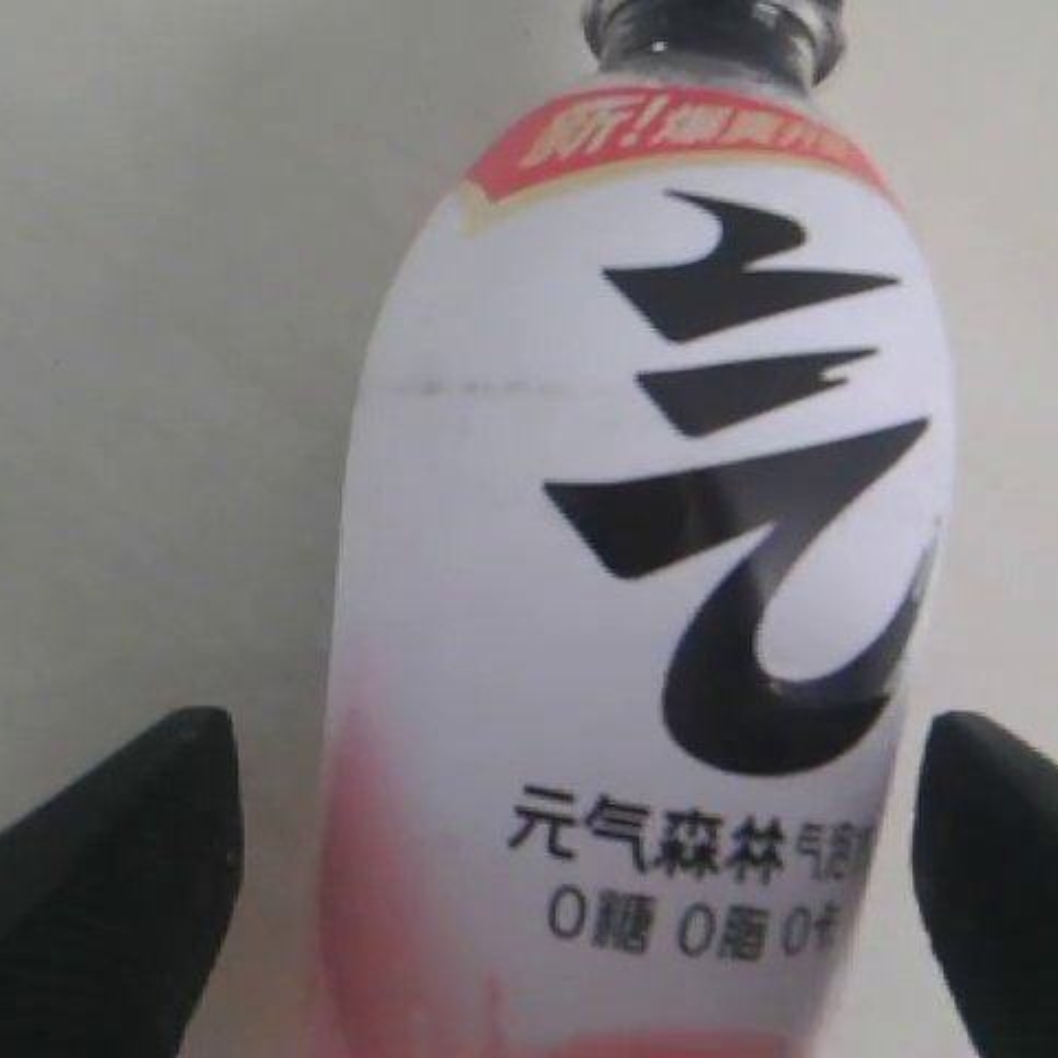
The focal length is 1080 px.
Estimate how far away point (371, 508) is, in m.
0.100
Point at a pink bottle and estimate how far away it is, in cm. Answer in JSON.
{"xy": [651, 483], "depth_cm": 9.2}
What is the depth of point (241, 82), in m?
0.160
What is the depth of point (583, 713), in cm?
9.1
